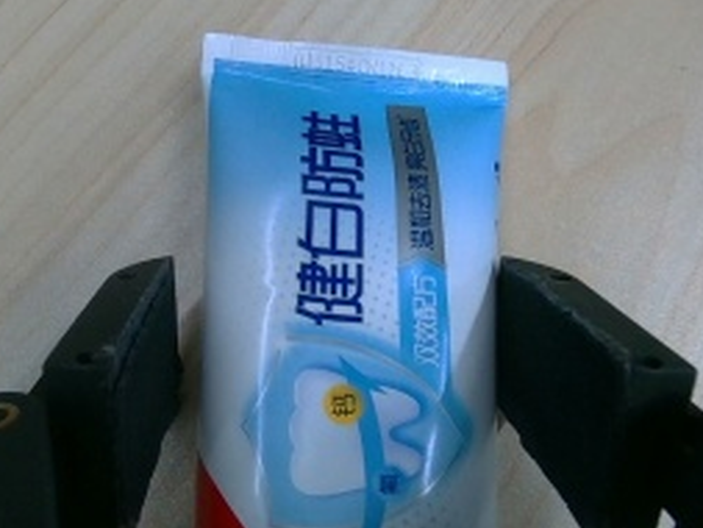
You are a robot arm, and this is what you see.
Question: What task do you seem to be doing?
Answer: Grasping a toothpaste tube.

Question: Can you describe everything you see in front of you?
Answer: A blue and white tube with Chinese writing and a picture of teeth lies on a light wooden surface, with a bit of red at its lower left. Two black gripper jaws sit on either side of it.

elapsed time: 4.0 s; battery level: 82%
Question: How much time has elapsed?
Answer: The elapsed time is 4.0 s.

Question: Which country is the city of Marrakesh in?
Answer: Marrakesh is in Morocco.

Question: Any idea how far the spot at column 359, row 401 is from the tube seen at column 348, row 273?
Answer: Approximately 2.0 cm.

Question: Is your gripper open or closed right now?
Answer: It is open, with the jaws spread wide apart.

